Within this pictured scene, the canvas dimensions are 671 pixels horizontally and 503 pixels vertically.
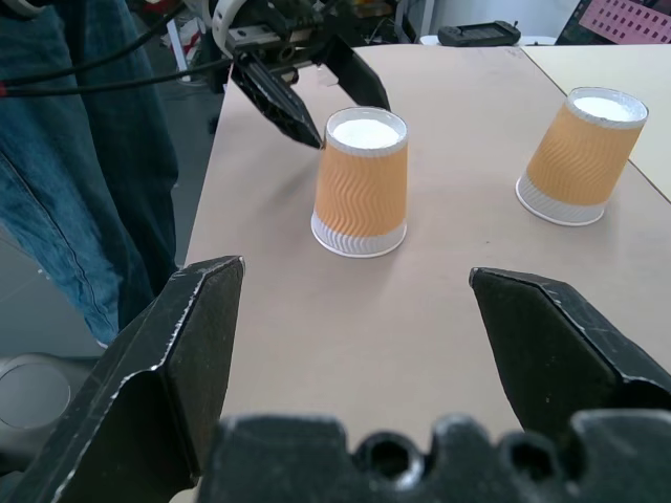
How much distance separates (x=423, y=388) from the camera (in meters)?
0.234

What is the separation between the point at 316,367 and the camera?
0.793 ft

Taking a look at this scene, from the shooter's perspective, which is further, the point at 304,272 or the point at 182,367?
the point at 304,272

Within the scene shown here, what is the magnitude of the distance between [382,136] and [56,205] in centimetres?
67.4

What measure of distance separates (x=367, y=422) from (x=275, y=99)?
0.674 feet

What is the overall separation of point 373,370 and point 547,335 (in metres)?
0.178

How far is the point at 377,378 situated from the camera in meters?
0.237

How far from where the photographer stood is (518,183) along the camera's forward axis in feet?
1.191

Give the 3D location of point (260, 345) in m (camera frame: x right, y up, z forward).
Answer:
(-0.042, -0.058, 0.251)

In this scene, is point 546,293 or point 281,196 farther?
point 281,196

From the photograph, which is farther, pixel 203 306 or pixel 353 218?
pixel 353 218

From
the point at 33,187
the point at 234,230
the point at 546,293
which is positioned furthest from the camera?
the point at 33,187

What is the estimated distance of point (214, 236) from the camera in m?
0.313

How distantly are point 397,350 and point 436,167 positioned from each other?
19.8cm

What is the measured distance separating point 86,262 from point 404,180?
73.1 centimetres

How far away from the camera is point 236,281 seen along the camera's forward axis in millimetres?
95

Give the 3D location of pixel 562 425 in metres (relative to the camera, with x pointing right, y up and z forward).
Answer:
(0.038, -0.029, 0.068)

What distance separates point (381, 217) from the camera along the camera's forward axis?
0.294 m

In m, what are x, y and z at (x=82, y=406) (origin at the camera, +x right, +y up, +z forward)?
(-0.033, -0.021, 0.054)

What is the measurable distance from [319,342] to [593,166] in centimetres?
23.8

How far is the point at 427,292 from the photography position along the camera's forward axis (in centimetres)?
28.3

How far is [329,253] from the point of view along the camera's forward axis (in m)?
0.306

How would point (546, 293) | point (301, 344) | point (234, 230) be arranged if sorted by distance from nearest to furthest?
point (546, 293) < point (301, 344) < point (234, 230)
